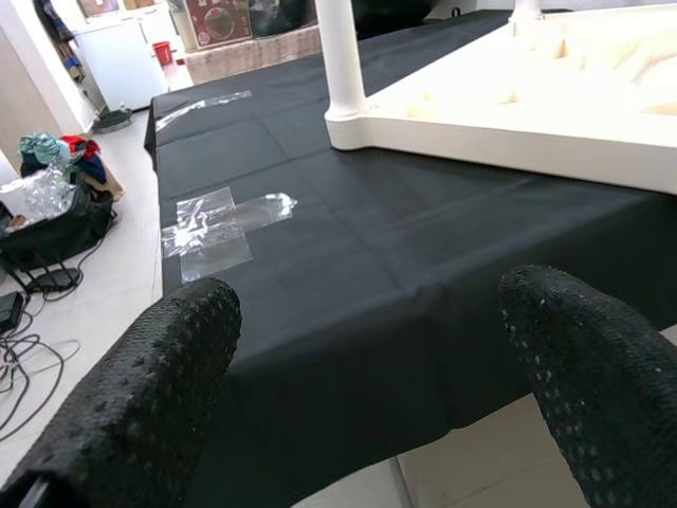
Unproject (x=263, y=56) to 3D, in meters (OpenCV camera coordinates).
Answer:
(-0.263, -0.630, 1.391)

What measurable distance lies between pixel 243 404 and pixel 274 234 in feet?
0.481

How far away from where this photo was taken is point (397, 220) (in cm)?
32.2

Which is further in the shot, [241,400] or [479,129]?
[479,129]

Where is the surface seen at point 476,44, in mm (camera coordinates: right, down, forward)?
(182, -289, 603)

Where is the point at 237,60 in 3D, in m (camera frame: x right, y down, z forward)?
(-0.345, -0.611, 1.378)

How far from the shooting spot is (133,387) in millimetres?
61

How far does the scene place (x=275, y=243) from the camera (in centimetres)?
32.5

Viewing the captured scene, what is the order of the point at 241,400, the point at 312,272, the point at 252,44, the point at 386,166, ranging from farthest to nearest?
the point at 252,44, the point at 386,166, the point at 312,272, the point at 241,400

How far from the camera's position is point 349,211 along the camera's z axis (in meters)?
0.347

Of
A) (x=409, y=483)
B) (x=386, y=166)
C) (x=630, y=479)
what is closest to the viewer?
(x=630, y=479)

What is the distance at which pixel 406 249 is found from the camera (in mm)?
290

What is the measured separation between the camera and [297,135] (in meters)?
0.515

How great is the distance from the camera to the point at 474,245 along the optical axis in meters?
0.280

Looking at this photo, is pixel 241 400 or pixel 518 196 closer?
pixel 241 400

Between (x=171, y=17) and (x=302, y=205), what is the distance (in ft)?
4.427

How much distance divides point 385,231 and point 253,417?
0.155 metres

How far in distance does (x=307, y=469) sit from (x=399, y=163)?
0.887 ft

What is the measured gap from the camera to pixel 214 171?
467 millimetres

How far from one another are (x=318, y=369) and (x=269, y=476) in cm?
6.8

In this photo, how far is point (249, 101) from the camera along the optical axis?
68.5 centimetres

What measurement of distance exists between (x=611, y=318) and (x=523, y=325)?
0.021m
